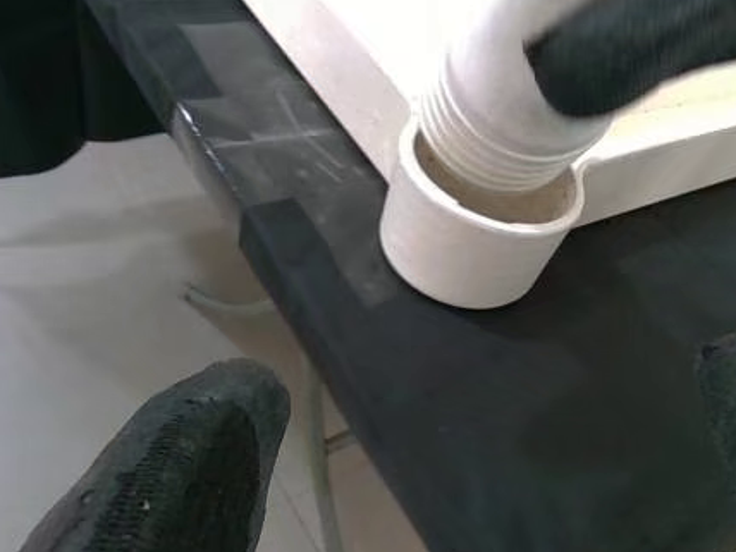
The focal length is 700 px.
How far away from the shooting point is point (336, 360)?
22.7 cm

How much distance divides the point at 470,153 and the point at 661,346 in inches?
4.29

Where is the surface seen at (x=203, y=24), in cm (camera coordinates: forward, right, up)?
(33.4, -7.4, 11.5)

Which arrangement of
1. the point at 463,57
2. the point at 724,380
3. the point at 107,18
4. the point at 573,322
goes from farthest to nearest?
the point at 107,18
the point at 573,322
the point at 463,57
the point at 724,380

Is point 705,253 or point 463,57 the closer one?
point 463,57

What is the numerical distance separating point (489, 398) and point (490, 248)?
49mm

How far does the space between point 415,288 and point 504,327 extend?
0.113 feet

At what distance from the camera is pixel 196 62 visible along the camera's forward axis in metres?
0.32

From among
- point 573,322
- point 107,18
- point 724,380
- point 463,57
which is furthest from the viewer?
point 107,18

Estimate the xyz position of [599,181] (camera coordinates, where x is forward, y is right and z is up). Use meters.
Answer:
(0.252, 0.086, 0.035)

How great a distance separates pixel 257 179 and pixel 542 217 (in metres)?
0.11

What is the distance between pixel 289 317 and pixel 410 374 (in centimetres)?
4.8

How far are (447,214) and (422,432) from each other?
6.7 centimetres

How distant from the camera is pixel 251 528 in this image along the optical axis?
0.09 metres

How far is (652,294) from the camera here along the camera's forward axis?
10.48 inches

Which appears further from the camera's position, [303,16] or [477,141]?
[303,16]

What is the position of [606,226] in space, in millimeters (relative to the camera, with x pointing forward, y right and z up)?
(288, 101, 21)

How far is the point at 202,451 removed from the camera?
78 mm

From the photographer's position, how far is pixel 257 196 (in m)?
0.27

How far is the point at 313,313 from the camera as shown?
0.773ft

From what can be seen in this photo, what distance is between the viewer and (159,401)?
0.09 metres

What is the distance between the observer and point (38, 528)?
70 mm

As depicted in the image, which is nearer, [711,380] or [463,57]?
[711,380]
